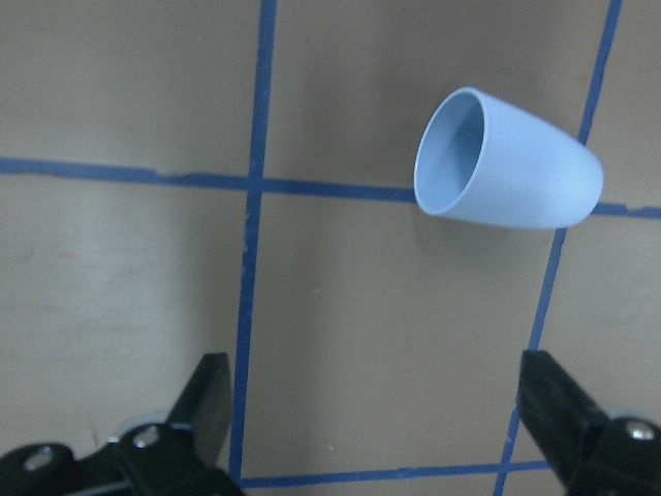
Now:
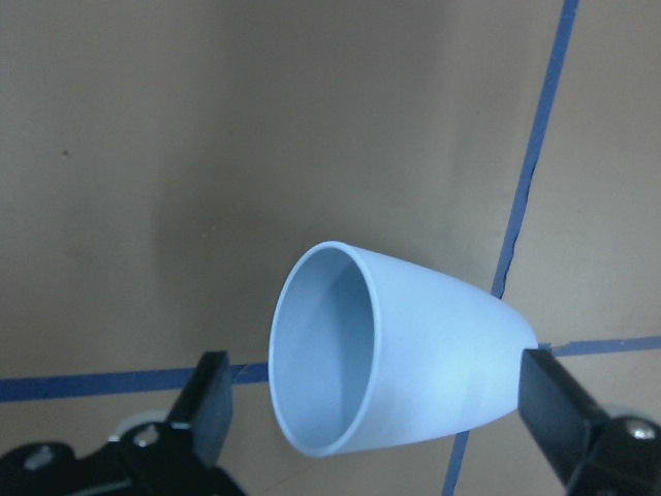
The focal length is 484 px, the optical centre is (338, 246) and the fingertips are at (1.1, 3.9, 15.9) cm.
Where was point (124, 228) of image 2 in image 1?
[335, 91]
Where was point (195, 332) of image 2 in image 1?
[371, 162]
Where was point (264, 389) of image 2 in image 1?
[408, 207]
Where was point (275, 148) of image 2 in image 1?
[424, 39]
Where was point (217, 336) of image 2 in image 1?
[382, 166]
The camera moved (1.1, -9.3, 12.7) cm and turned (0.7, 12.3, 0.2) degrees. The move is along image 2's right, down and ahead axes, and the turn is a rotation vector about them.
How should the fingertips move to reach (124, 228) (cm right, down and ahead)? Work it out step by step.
Match in image 1: (335, 91)
Lens distortion: small
Without the rotation = (335, 91) rotated by (-0.7, -12.3, -0.2) degrees = (229, 94)
Disparity in y = 94 - 228 = -134 px
Pixels from centre = 94 - 246 = -152 px
Depth = (focal length * move down - pixels from centre * move ahead) / disparity = (484 * (-9.3) - (-152) * 12.7) / (-134) = (-4501.2 - (-1930.4)) / (-134) = -2570.8 / (-134) = 19.2 cm
Right of the camera = (x - centre x) * depth / focal length = (124 - 338) * 19.2 / 484 = -8.5 cm
Down from the camera = (y - centre y) * depth / focal length = (228 - 246) * 19.2 / 484 = -0.7 cm
From the fingertips = (right, down, depth) - fingertips = (-8.5, -0.7, 19.2) - (1.1, 3.9, 15.9) = (-9.6, -4.6, 3.3) cm
Between the fingers? no
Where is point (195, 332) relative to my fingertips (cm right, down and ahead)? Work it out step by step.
Match in image 1: (371, 162)
Lens distortion: small
Without the rotation = (371, 162) rotated by (-0.7, -12.3, -0.2) degrees = (266, 167)
Disparity in y = 167 - 332 = -165 px
Pixels from centre = 167 - 246 = -79 px
Depth = (focal length * move down - pixels from centre * move ahead) / disparity = (484 * (-9.3) - (-79) * 12.7) / (-165) = (-4501.2 - (-1003.3)) / (-165) = -3497.9 / (-165) = 21.2 cm
Right of the camera = (x - centre x) * depth / focal length = (195 - 338) * 21.2 / 484 = -6.3 cm
Down from the camera = (y - centre y) * depth / focal length = (332 - 246) * 21.2 / 484 = 3.8 cm
From the fingertips = (right, down, depth) - fingertips = (-6.3, 3.8, 21.2) - (1.1, 3.9, 15.9) = (-7.4, -0.1, 5.3) cm
Between the fingers? no
